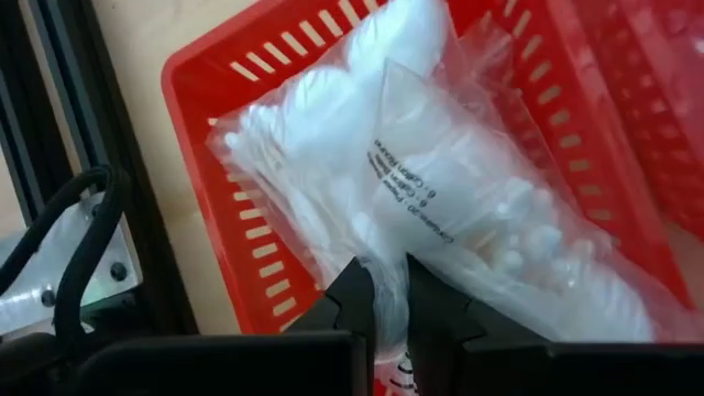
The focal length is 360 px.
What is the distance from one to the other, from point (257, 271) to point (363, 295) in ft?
0.191

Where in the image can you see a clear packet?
(462, 198)

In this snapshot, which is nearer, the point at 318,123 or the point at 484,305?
the point at 484,305

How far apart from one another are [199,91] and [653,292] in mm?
141

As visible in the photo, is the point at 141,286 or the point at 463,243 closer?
the point at 463,243

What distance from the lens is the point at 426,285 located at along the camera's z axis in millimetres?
81

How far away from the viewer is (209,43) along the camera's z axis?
4.29 inches

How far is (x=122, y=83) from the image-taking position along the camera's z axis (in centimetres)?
19.3

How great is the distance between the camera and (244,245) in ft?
0.392

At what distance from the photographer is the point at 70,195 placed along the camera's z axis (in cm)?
16.8

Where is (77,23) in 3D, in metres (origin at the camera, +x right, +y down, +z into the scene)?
(-0.148, -0.095, 0.188)

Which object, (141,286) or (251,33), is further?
(141,286)

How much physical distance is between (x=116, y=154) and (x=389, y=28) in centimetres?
16.2

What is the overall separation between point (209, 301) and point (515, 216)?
0.165 meters

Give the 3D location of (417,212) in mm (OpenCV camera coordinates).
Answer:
(15, 3, 85)

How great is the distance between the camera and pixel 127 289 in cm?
16.9

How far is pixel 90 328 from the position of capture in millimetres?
158

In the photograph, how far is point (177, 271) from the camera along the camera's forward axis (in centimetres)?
19.2
